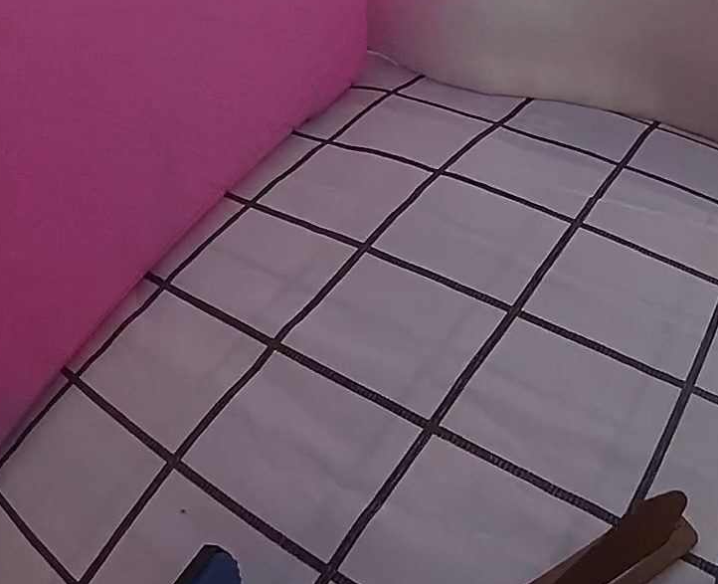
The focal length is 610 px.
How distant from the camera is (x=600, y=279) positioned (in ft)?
0.507

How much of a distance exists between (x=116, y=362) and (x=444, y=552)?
0.103m

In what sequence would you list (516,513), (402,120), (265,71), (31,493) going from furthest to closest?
(402,120) → (265,71) → (31,493) → (516,513)

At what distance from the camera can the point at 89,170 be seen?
144 millimetres

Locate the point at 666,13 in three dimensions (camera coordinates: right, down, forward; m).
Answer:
(0.103, -0.104, 0.183)

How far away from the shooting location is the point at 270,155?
21.5 cm

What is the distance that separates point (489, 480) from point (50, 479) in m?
0.111

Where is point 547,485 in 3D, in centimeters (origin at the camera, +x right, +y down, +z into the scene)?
(3.9, 4.0, 11.8)

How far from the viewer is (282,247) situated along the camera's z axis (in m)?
0.181

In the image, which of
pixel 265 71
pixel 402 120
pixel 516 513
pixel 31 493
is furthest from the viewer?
pixel 402 120

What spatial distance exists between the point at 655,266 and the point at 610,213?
24 millimetres

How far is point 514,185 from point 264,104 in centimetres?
8.6

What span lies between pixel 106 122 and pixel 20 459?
9.0cm

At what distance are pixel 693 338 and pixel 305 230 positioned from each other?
0.114 meters

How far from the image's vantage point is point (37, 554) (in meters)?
0.126

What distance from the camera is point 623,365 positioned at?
5.31 inches

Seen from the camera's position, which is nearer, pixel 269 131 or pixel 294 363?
pixel 294 363

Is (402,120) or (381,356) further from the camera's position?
(402,120)

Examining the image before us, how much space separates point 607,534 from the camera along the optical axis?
106 mm

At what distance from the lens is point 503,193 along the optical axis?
184 millimetres

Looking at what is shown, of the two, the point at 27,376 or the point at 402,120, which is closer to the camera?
the point at 27,376

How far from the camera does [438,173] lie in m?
0.194

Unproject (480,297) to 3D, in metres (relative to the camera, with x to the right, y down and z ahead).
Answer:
(0.031, 0.001, 0.156)
